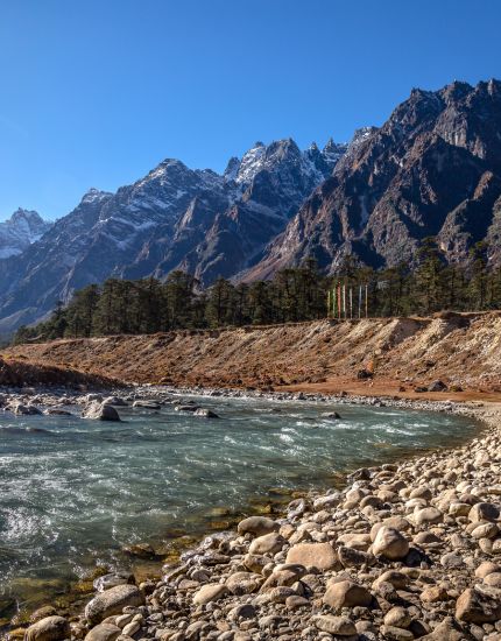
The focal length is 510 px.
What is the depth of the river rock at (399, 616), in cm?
588.7
